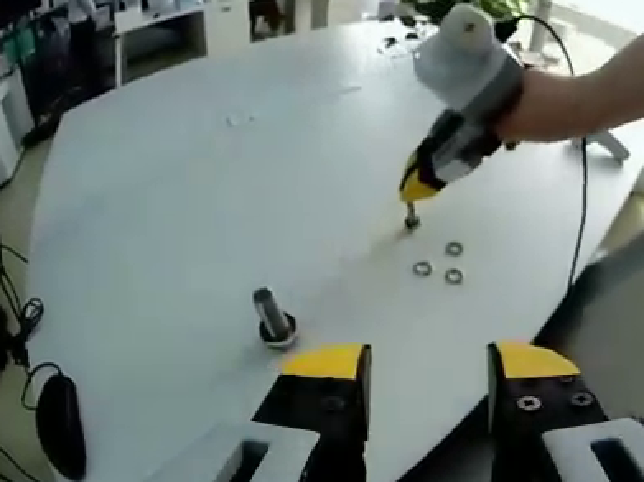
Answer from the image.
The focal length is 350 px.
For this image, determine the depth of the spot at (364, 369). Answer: 3.9 inches.
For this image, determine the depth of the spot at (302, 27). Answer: 120.7 inches.
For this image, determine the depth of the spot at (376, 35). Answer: 41.6 inches.
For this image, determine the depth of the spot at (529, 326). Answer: 11.3 inches.
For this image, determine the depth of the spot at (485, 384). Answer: 10.2 inches.
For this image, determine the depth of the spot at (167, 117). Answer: 27.0 inches.
